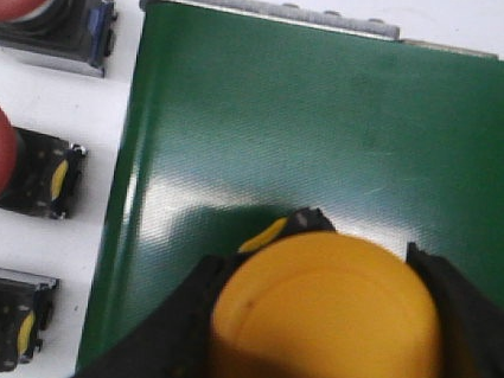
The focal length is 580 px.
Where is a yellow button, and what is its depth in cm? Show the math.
Location: (325, 326)
Opposite edges: (211, 351), (441, 351)
Size in the image = 441 - 211 = 230 px
Real size ≈ 3.9 cm
Distance from the camera = focal length · real size / size in the image = 580 · 3.9 / 230 = 9.8 cm
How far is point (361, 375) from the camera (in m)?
0.093
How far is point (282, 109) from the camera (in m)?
0.177
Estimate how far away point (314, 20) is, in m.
0.179
